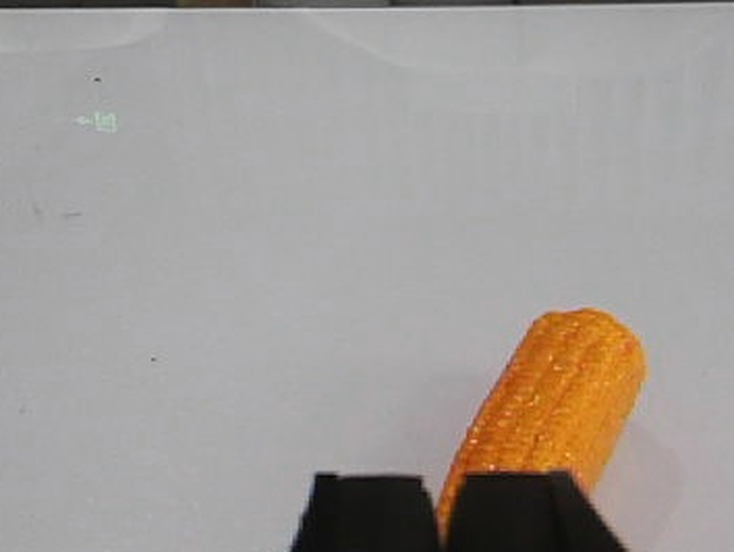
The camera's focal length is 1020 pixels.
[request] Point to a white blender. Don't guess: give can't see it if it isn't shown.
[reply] can't see it
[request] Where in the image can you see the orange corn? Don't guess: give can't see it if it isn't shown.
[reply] (558, 395)
